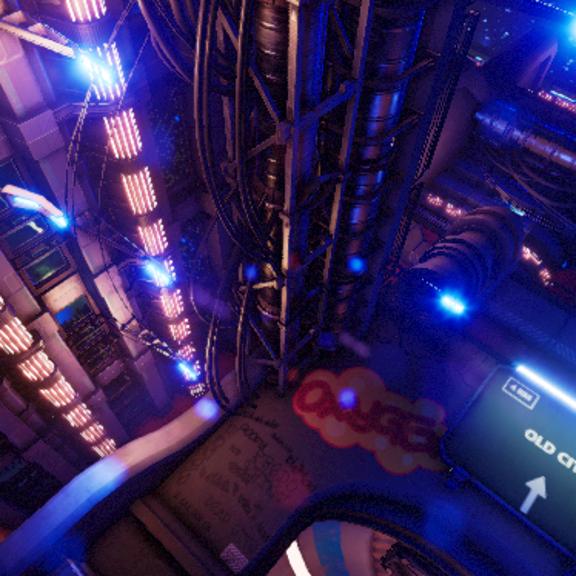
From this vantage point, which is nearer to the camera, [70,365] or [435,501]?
[70,365]

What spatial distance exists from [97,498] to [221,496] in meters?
5.18

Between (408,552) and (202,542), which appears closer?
(202,542)

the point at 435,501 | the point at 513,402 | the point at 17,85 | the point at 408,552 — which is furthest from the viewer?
the point at 408,552

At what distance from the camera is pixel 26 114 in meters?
10.5

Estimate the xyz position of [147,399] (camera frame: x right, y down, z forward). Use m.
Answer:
(-6.09, 4.90, 21.04)

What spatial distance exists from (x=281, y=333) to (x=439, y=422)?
8.75 metres

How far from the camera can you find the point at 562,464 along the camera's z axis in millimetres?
19066

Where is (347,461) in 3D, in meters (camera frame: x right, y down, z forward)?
(2.42, 7.12, 19.55)

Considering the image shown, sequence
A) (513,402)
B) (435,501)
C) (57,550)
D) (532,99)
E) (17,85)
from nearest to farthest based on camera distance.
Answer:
1. (17,85)
2. (57,550)
3. (435,501)
4. (513,402)
5. (532,99)

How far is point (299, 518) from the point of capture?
67.3 feet

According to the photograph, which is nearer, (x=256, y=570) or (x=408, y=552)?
(x=256, y=570)

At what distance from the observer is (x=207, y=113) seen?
9.38 m

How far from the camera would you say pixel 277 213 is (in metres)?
13.1

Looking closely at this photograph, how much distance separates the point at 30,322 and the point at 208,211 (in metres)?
6.71

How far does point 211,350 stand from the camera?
49.4 feet

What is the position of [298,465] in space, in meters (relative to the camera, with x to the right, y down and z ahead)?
(0.41, 7.25, 19.39)

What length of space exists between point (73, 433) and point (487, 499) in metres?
16.2

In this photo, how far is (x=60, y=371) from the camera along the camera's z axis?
14725 millimetres

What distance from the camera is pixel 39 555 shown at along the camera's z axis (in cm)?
1393

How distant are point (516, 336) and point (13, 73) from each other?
2457 centimetres

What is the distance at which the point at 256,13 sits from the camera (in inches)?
376

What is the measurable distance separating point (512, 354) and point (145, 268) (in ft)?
62.5
